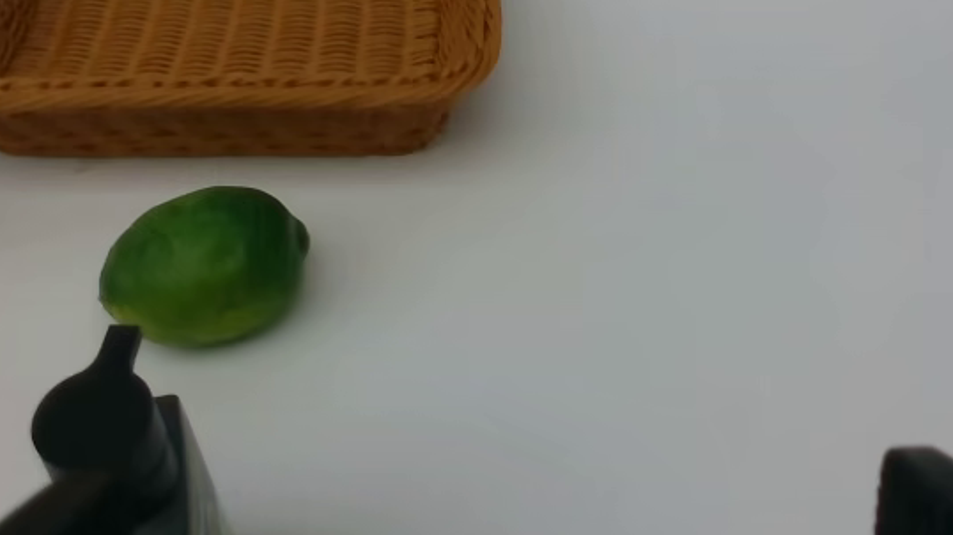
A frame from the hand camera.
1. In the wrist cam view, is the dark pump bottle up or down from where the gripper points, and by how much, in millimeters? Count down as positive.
111
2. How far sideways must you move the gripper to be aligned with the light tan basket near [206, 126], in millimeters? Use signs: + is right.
-120
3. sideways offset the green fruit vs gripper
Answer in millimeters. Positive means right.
-103
